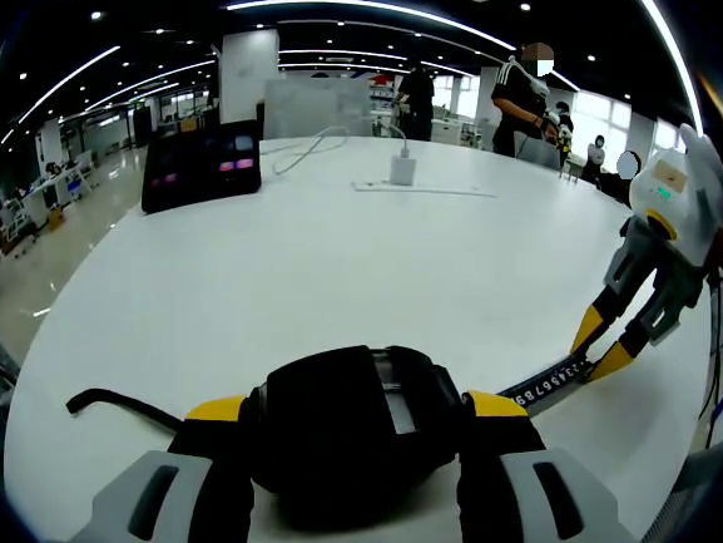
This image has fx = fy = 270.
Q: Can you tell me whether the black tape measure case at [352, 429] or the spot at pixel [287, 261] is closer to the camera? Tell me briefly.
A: It's the black tape measure case at [352, 429].
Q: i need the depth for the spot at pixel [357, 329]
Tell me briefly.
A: It's roughly 7.8 in from the lens.
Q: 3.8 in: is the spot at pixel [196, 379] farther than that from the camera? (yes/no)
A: Yes.
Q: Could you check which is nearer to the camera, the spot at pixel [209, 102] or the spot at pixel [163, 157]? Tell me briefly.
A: The spot at pixel [163, 157] is closer to the camera.
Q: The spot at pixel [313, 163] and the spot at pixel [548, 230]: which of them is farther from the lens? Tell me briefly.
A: Probably the spot at pixel [313, 163].
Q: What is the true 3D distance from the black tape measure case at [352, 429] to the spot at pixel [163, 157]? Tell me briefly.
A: approx 20.5 in
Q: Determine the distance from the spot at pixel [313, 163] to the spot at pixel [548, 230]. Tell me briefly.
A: The distance is about 20.3 in.
